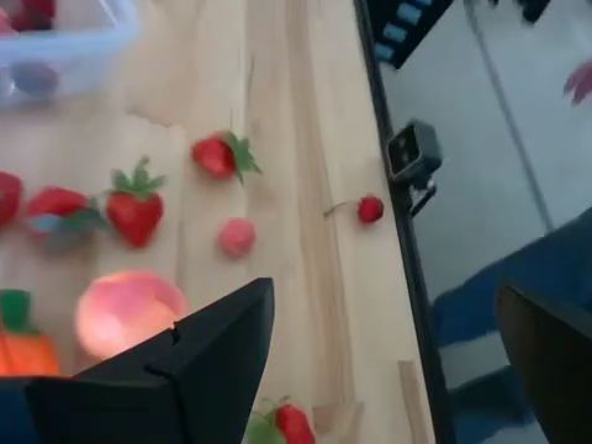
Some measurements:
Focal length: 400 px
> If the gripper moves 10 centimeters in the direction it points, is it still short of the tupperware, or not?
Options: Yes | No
Yes
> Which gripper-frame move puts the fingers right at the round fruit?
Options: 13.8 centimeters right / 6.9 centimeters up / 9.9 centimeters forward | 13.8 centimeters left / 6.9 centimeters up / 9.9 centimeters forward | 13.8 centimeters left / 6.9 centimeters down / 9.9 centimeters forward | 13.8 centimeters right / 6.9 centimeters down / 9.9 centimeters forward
13.8 centimeters left / 6.9 centimeters down / 9.9 centimeters forward
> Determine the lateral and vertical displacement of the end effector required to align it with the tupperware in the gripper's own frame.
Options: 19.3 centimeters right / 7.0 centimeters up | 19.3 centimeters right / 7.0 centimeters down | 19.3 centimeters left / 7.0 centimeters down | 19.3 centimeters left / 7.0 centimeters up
19.3 centimeters left / 7.0 centimeters up
